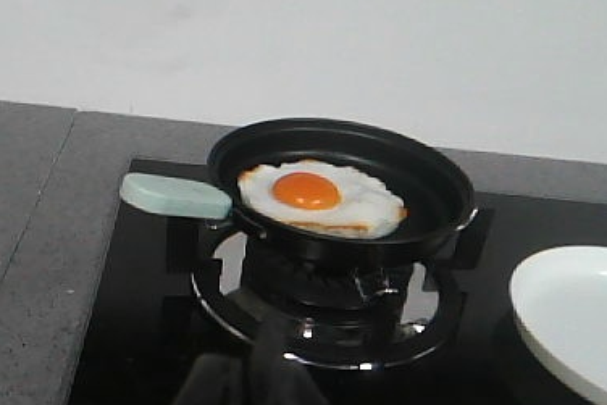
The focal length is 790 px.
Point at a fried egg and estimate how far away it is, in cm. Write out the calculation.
Pixel: (317, 196)
Opposite edges: (237, 182), (406, 212)
Apparent span = sqrt((406 - 237)^2 + (212 - 182)^2) = 172 px
Physical span ≈ 10.6 cm
Depth = focal length * physical span / apparent span = 790 * 10.6 / 172 = 48.7 cm
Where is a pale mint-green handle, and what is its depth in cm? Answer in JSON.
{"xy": [170, 196], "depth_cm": 38.4}
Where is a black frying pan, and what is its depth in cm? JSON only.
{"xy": [436, 191], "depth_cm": 51.2}
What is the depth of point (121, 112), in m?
0.743
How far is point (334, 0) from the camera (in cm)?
69.4
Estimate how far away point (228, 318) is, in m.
0.474
